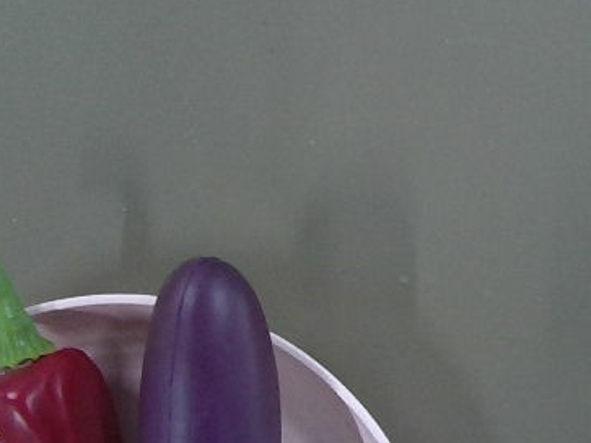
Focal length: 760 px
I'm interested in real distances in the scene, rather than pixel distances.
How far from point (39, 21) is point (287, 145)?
3.9 inches
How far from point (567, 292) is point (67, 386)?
6.4 inches
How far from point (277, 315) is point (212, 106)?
3.0 inches
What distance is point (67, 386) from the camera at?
8.9 inches
